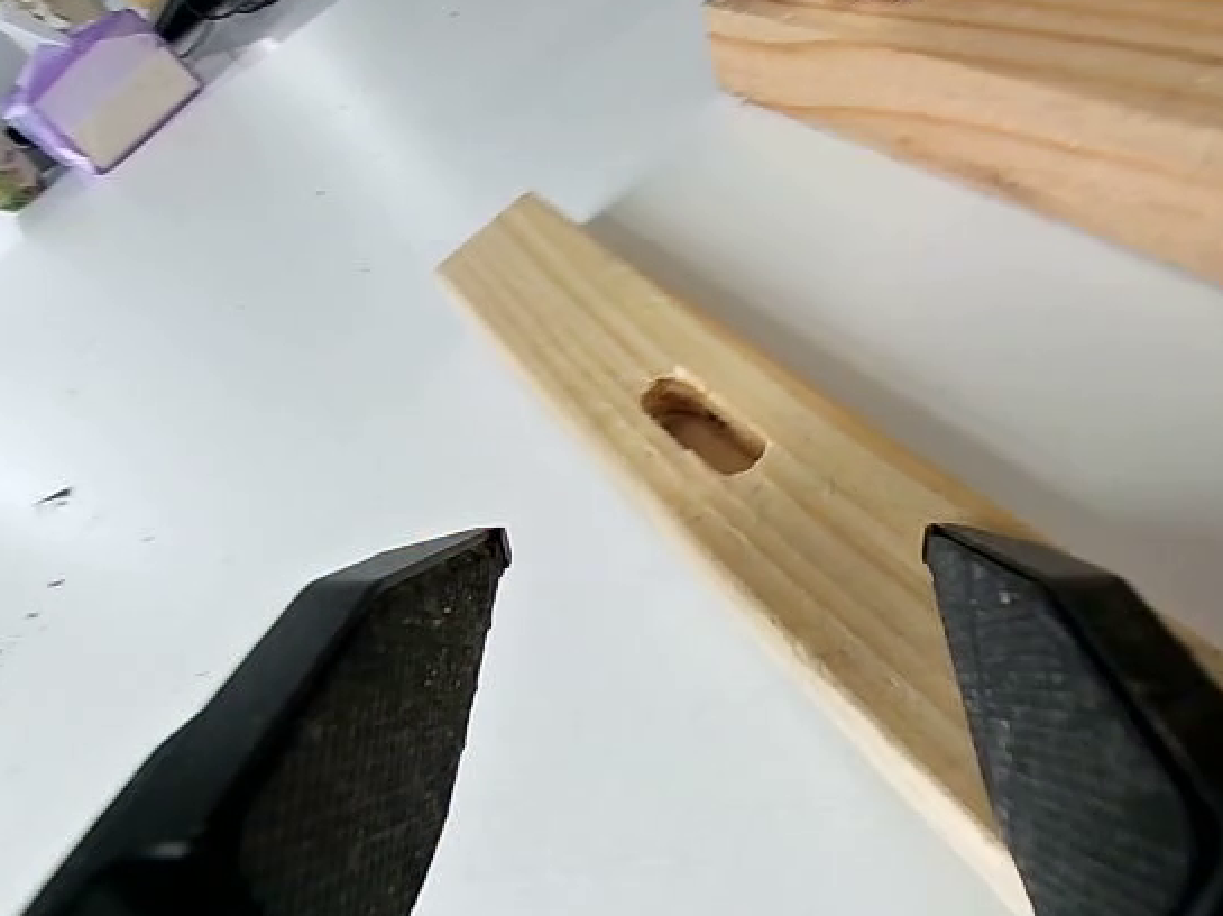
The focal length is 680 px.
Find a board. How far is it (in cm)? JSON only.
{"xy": [806, 510], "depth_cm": 12.2}
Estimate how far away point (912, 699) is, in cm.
10.1
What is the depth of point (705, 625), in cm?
12.5
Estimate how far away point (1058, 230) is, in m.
0.150
